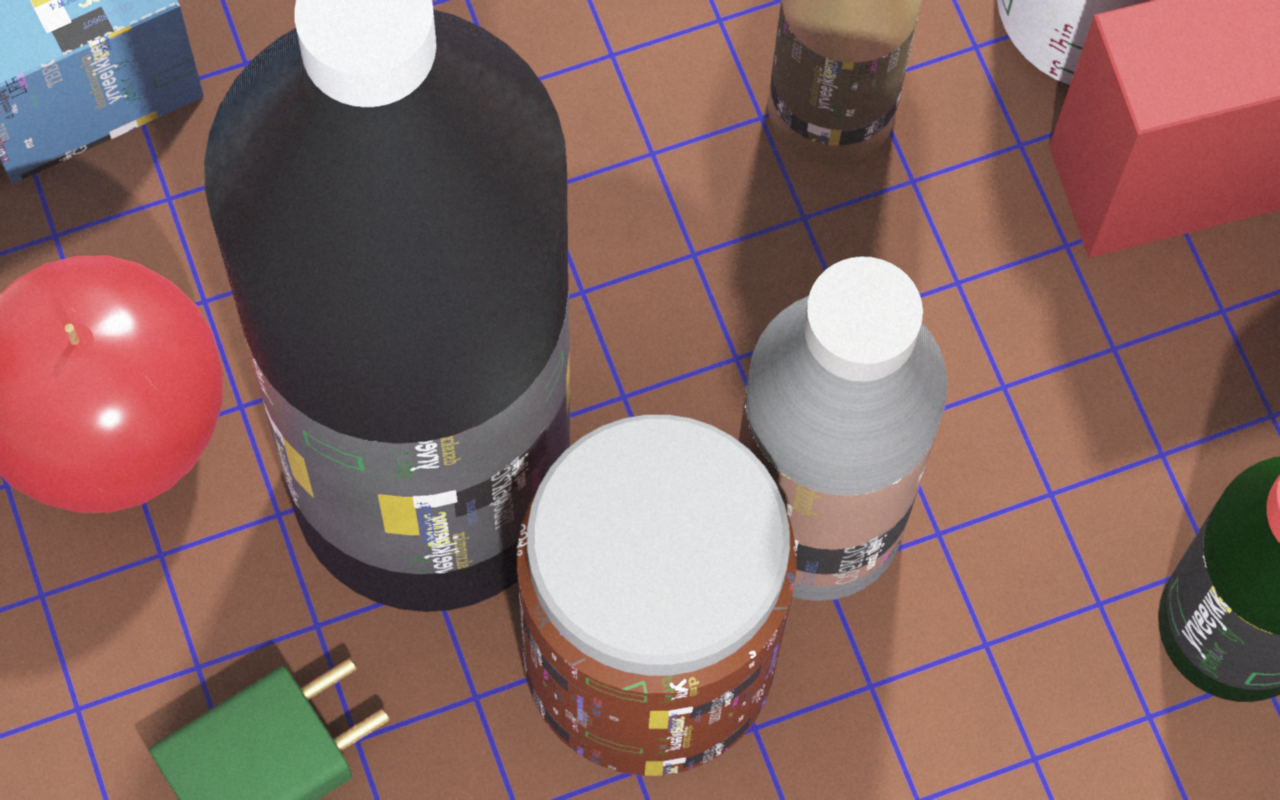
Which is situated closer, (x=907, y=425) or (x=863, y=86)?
(x=907, y=425)

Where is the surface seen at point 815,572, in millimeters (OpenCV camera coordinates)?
(53, 52, 902)

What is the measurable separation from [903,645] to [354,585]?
0.561ft

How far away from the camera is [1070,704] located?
3.016 feet

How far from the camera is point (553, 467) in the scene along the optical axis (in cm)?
81.5

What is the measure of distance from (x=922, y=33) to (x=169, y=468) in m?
0.295

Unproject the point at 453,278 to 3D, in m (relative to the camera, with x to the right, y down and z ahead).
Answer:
(-0.044, -0.029, 0.702)

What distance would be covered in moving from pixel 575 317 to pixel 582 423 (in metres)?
0.036

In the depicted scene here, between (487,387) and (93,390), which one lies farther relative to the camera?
(93,390)

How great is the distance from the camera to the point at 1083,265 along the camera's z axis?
0.971 metres

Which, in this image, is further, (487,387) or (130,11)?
(130,11)

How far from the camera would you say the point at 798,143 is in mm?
975

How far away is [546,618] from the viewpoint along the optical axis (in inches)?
32.13

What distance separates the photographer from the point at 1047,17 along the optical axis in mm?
959

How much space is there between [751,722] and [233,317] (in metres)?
0.213

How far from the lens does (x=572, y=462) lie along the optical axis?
814 mm

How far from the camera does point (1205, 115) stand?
88.6cm
